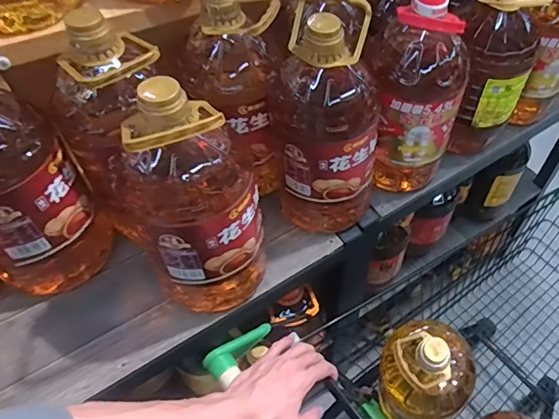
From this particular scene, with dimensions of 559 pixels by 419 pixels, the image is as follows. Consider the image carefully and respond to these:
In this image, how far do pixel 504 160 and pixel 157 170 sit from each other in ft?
2.963

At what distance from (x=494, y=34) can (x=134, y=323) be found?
0.704 meters

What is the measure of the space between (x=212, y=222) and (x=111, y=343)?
276mm

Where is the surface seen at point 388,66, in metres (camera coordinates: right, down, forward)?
(0.162, -0.212, 0.670)

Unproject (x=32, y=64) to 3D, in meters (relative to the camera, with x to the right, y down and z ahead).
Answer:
(-0.304, -0.185, 0.647)

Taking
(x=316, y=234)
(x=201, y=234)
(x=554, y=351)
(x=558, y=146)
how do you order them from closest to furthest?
(x=201, y=234)
(x=316, y=234)
(x=554, y=351)
(x=558, y=146)

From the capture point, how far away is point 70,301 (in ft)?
2.463

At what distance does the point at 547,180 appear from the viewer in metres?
1.293

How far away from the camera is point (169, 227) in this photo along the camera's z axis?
544 millimetres

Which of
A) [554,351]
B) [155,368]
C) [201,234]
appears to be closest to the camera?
[201,234]

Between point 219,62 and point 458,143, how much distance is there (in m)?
0.468

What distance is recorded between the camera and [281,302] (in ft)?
2.821

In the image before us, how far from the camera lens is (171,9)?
0.698 meters

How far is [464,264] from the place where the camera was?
4.609ft

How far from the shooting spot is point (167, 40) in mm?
748

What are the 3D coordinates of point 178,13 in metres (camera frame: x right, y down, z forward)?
(-0.143, -0.287, 0.709)

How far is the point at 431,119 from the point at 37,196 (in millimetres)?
530

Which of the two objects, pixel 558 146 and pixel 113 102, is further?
pixel 558 146

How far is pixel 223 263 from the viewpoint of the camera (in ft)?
2.032

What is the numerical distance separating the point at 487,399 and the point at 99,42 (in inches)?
39.30

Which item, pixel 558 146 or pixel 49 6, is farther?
pixel 558 146

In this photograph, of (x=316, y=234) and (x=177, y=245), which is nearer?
(x=177, y=245)

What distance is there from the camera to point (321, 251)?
2.539ft
